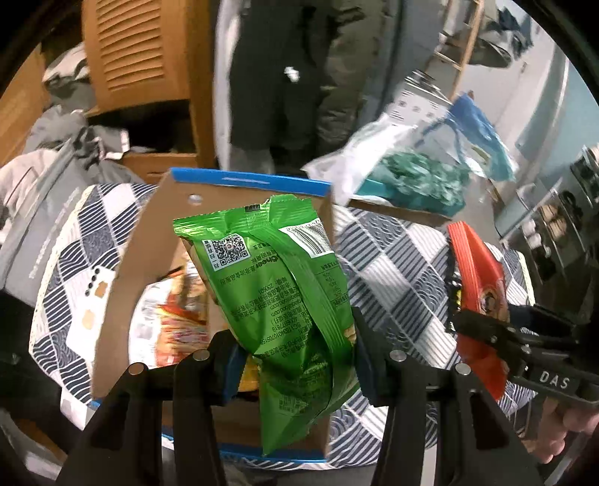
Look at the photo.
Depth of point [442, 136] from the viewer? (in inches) 16.6 inches.
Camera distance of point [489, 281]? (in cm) 11.5 centimetres.
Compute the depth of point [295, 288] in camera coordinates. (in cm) 9.0 centimetres.
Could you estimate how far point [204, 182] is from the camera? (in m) 0.285 metres.
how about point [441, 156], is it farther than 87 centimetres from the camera Nope.
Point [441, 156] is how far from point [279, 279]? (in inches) 23.0 inches.
